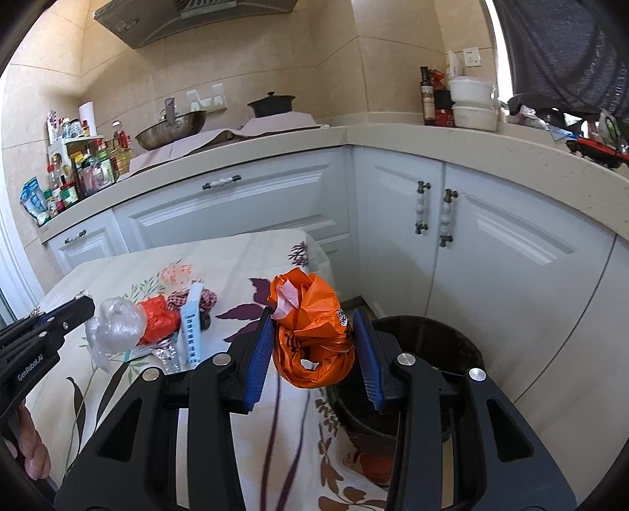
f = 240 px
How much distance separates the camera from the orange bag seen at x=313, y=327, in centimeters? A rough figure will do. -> About 11 cm
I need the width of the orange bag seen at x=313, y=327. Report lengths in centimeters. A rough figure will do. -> About 3 cm
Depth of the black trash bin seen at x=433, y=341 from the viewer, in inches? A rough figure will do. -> About 17 in
